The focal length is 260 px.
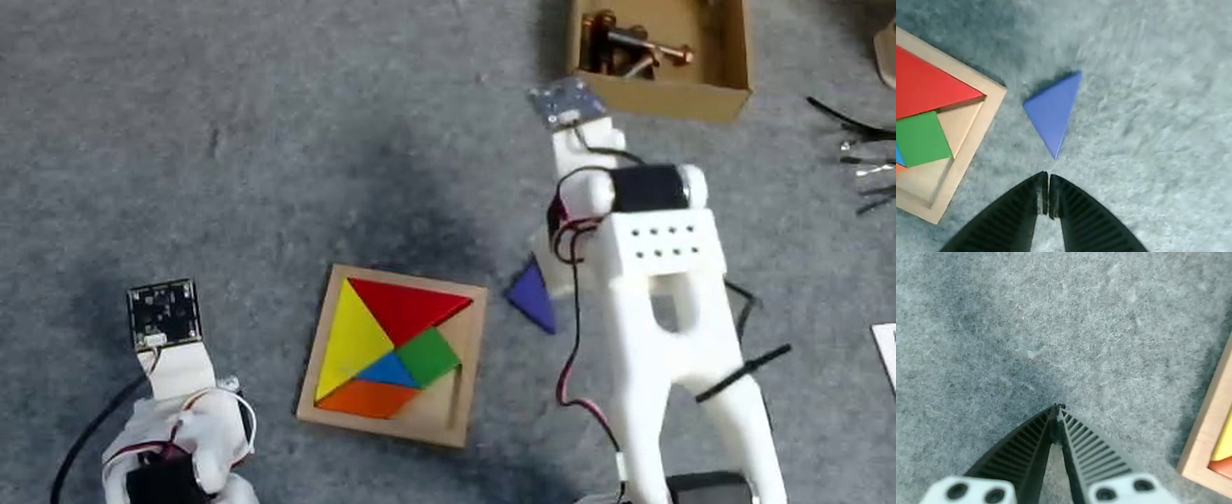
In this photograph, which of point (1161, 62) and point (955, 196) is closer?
point (1161, 62)

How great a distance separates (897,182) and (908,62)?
94 millimetres

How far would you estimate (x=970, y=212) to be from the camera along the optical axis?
21.4 cm

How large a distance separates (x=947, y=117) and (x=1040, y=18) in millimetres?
93

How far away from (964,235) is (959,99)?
0.393 feet

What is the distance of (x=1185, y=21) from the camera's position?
180 millimetres

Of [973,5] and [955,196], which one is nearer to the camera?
[973,5]

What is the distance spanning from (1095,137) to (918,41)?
5.38 inches

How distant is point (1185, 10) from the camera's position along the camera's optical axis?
7.00 inches

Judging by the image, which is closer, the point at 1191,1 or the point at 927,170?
the point at 1191,1

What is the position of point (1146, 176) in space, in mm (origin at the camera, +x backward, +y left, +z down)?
(-207, -65, 40)

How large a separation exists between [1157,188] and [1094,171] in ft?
0.171

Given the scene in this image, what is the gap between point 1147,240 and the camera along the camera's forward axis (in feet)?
0.723

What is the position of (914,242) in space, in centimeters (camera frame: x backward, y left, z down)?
(-22.0, 12.4, 9.7)

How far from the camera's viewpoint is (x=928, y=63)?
178 millimetres

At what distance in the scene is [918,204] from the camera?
20.3 cm

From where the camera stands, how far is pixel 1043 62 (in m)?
0.186

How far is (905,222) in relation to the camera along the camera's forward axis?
0.707ft

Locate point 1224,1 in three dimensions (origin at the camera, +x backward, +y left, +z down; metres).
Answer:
(-0.177, -0.107, -0.083)

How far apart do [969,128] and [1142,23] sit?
13.9 centimetres

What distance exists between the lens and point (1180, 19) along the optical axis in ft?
0.588
